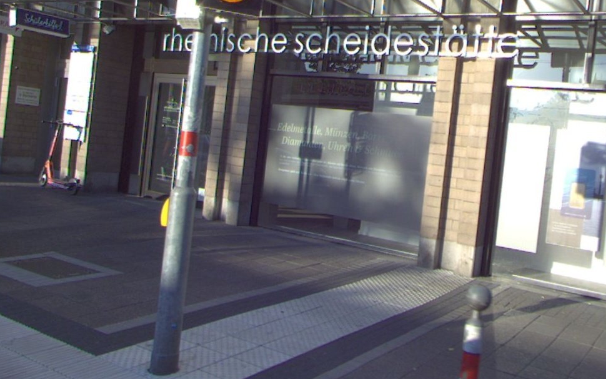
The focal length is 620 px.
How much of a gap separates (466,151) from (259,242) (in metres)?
2.96

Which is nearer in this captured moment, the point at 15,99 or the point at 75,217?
the point at 75,217

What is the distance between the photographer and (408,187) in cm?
835

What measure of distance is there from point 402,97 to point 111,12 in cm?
573

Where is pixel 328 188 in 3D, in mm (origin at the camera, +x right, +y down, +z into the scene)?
(385, -17, 8882)

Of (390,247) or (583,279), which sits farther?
(390,247)

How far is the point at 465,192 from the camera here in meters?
7.26

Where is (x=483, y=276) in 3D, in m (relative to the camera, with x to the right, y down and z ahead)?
(2.17, 1.01, 7.31)

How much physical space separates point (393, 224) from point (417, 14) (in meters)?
2.80

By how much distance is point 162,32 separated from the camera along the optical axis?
38.7ft

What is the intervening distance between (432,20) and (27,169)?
9.70 meters

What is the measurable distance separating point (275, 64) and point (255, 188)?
6.17 feet

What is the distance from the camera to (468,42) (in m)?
7.31

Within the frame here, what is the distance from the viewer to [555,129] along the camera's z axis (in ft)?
26.5

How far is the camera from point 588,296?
22.1 feet

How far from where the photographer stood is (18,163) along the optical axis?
1355cm

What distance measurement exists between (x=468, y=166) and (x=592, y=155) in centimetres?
142

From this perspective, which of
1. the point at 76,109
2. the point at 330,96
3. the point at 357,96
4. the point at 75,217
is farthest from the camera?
the point at 357,96

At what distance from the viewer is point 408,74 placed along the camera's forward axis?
9.40 metres

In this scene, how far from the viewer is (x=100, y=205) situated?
10.5 m

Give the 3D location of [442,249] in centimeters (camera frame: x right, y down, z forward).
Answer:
(174, 72, 755)

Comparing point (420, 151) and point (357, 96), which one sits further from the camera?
point (357, 96)

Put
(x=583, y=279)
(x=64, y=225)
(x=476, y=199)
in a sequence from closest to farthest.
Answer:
1. (x=476, y=199)
2. (x=583, y=279)
3. (x=64, y=225)
